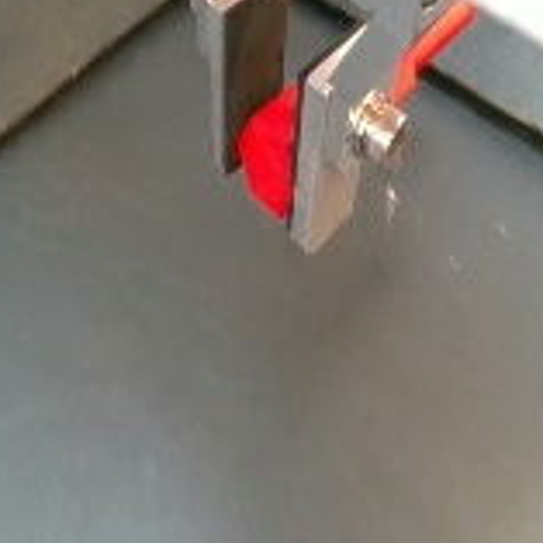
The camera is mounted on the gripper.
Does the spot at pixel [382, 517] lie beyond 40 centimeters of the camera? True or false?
False
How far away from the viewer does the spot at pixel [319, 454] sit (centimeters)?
~17.0 centimeters
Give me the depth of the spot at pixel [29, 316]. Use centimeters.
~19.0 centimeters
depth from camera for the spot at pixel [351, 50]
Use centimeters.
~11.4 centimeters
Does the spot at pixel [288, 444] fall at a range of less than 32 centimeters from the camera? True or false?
True
